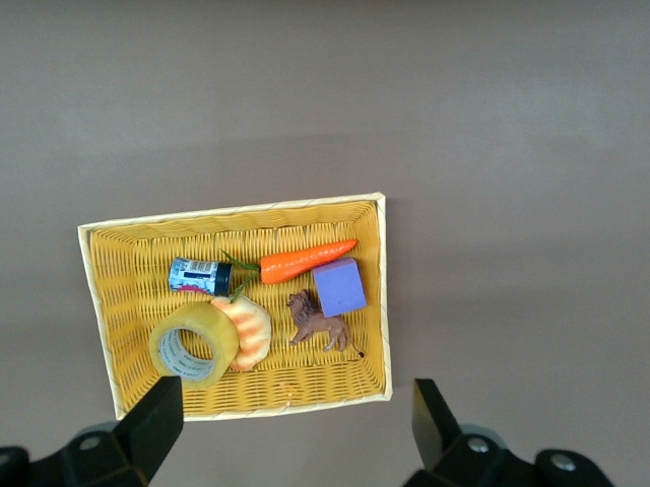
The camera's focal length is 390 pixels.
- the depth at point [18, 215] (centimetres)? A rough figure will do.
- 55 centimetres.
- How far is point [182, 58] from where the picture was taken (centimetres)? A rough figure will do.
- 52 centimetres.
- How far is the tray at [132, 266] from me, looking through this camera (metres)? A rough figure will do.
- 0.56 metres.
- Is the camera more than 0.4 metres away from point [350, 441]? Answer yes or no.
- Yes.
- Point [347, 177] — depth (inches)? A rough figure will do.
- 22 inches.
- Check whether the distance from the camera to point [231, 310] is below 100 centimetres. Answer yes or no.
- Yes.
